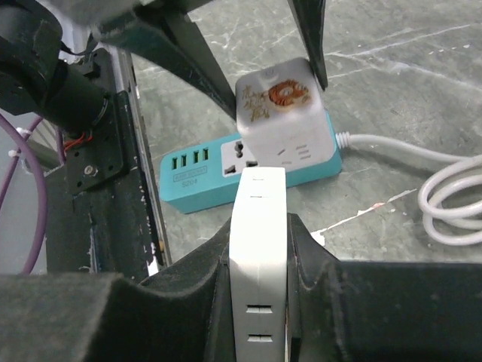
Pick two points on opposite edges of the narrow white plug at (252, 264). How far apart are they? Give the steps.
Actual size ≈ 1.6 cm
Endpoints: (229, 265), (286, 263)
Size in the image = sqrt((286 - 229)^2 + (265 - 263)^2) = 57 px
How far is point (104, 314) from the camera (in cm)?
3.6
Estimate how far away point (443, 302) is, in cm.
3.2
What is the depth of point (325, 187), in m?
0.281
